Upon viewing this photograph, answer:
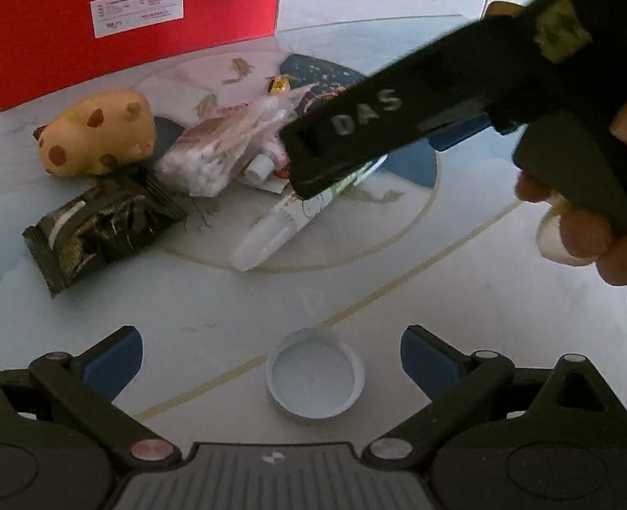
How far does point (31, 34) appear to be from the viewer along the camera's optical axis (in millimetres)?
220

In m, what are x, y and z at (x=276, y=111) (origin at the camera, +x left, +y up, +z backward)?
(0.020, 0.080, -0.218)

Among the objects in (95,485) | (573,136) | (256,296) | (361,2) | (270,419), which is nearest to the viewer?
(95,485)

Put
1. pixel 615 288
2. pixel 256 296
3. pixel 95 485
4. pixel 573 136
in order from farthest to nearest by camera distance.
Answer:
pixel 615 288 > pixel 256 296 > pixel 573 136 > pixel 95 485

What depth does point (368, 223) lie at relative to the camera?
0.226 m

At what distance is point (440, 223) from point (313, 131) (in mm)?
136

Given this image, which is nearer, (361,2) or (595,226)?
(595,226)

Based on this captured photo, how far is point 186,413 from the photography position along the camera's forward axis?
150mm

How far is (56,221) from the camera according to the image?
168mm

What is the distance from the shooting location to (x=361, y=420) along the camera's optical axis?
0.160 metres

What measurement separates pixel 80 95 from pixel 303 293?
0.246m

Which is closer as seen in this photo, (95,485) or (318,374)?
(95,485)

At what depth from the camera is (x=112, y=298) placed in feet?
0.575

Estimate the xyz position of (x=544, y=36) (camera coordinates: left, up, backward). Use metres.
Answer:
(-0.069, 0.061, -0.091)

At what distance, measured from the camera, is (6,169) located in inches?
8.44

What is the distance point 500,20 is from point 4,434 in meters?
0.153

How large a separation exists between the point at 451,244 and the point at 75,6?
315 mm

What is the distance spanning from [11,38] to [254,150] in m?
0.221

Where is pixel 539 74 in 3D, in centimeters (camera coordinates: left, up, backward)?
(-6.7, 5.0, -9.6)

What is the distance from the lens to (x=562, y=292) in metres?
0.215

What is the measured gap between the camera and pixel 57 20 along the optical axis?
226mm

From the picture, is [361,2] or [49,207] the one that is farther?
[361,2]

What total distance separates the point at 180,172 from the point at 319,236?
7.9 cm
